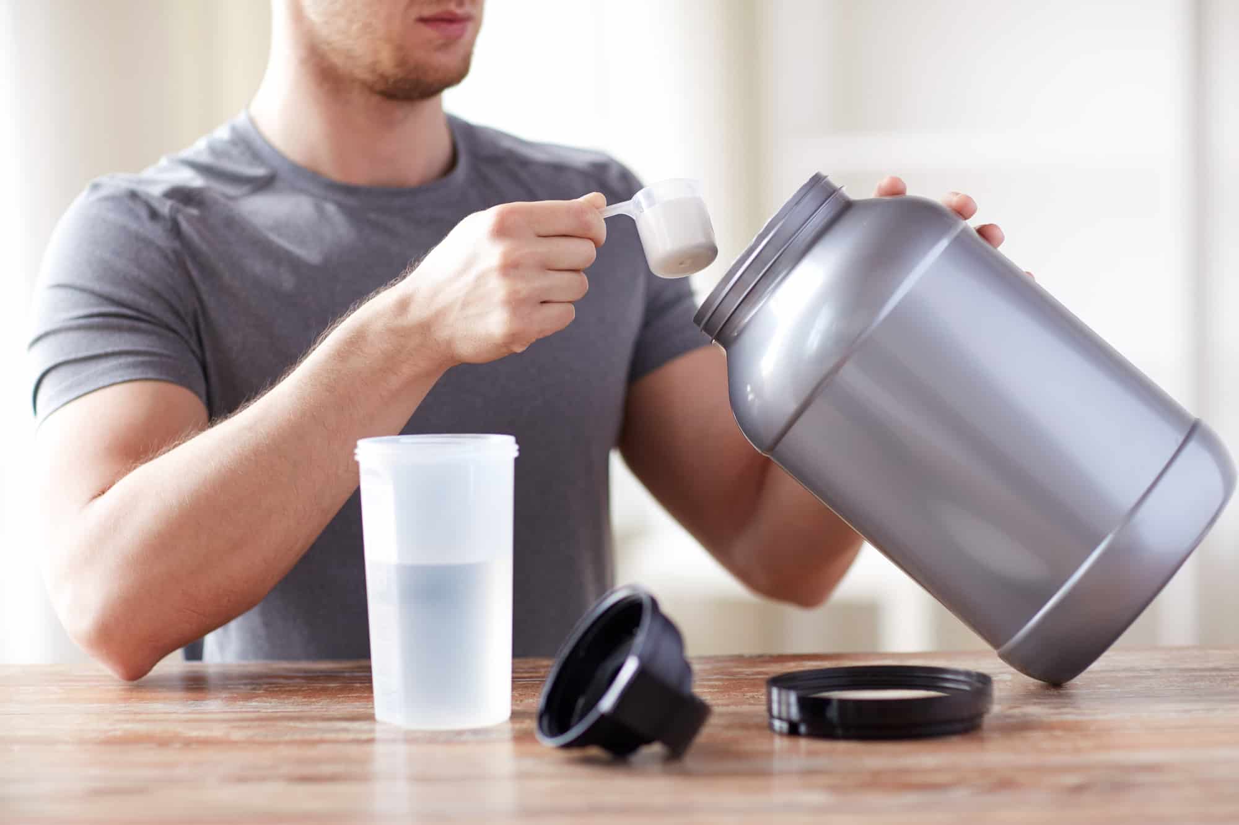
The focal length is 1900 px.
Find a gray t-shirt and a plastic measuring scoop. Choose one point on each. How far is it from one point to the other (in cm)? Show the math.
Gray t-shirt: at (287, 278), depth ≈ 167.0 cm
Plastic measuring scoop: at (671, 227), depth ≈ 119.1 cm
Gap across the image ≈ 32.5 cm
Depth gap = 167.0 - 119.1 = 47.9 cm
Distance = sqrt(gap across the image^2 + depth gap^2) = sqrt(32.5^2 + 47.9^2) = 57.9 cm
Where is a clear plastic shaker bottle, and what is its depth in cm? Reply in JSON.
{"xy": [437, 576], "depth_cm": 111.3}
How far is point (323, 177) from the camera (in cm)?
173.4
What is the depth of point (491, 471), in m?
1.127
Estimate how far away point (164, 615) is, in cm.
137.3
